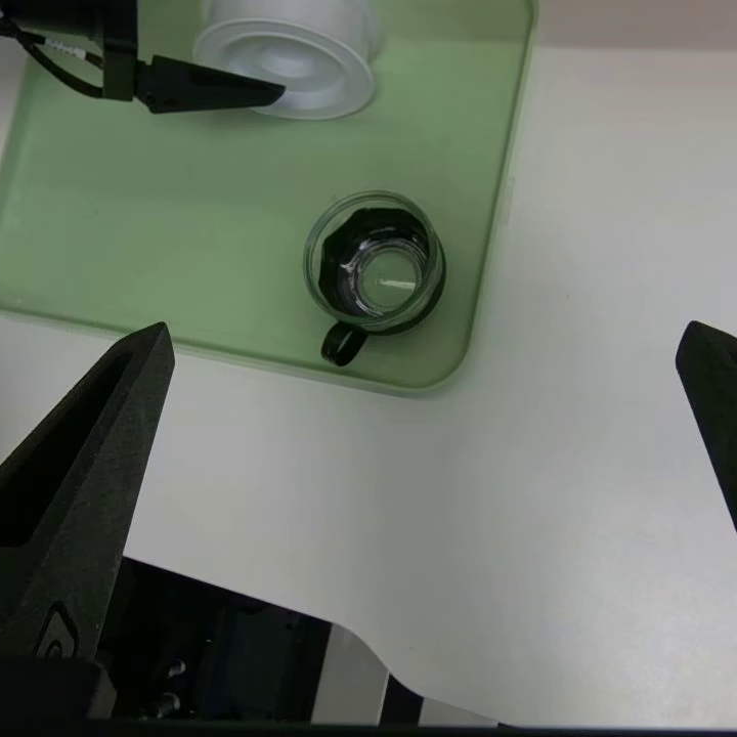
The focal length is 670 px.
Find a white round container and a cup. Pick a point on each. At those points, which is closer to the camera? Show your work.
White round container: at (303, 44), depth ~ 37.4 cm
Cup: at (376, 262), depth ~ 41.3 cm
Comparison: 37.4 < 41.3
Closer: white round container
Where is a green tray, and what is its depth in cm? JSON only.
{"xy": [153, 213], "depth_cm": 46.9}
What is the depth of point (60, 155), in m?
0.500
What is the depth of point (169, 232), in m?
0.463
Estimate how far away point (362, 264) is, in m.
0.409
